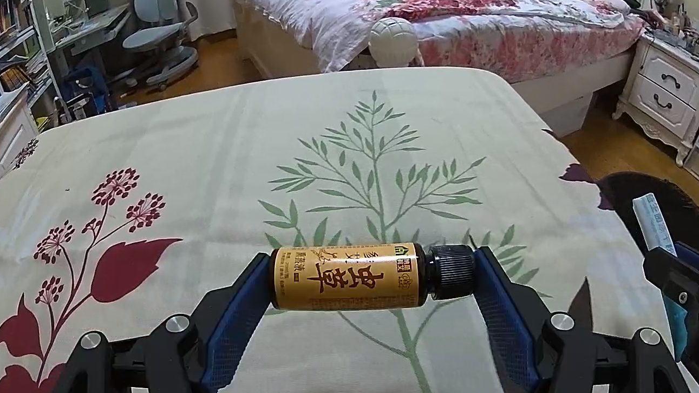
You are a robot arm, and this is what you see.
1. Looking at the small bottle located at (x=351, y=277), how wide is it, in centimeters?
2.2 centimeters
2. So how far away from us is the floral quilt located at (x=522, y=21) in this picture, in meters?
0.786 meters
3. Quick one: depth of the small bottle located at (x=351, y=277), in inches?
4.1 inches
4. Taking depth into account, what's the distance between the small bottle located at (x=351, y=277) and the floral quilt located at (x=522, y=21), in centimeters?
92.5 centimeters
